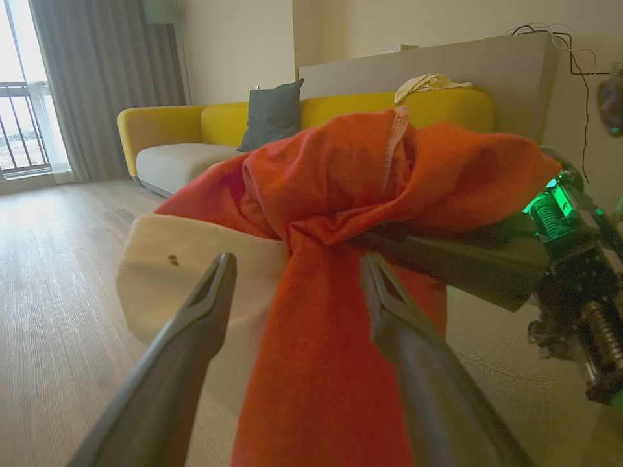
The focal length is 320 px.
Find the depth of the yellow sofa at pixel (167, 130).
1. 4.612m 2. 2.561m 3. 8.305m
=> 2
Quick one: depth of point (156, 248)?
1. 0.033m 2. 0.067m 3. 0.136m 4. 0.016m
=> 3
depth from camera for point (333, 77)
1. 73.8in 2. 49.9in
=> 1
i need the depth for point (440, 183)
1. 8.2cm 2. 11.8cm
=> 2
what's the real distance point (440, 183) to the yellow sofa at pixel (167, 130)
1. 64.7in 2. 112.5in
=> 2
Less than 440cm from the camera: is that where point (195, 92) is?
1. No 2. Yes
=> 2
